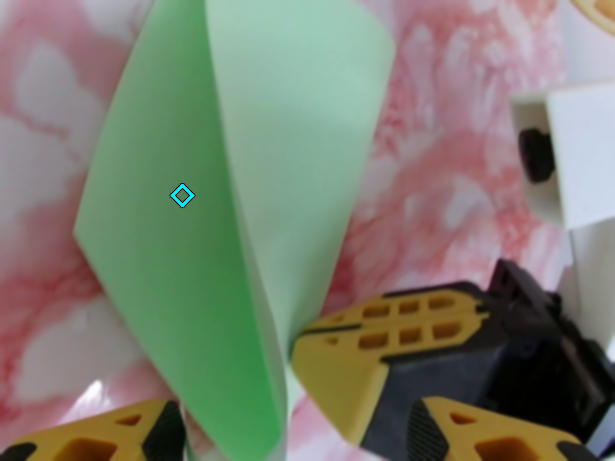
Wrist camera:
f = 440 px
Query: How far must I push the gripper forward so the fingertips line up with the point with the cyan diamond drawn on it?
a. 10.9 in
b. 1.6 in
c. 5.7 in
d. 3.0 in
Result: b. 1.6 in
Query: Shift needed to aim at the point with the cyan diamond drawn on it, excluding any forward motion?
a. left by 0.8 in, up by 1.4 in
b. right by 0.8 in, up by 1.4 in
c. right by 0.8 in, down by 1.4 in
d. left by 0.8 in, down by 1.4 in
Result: a. left by 0.8 in, up by 1.4 in
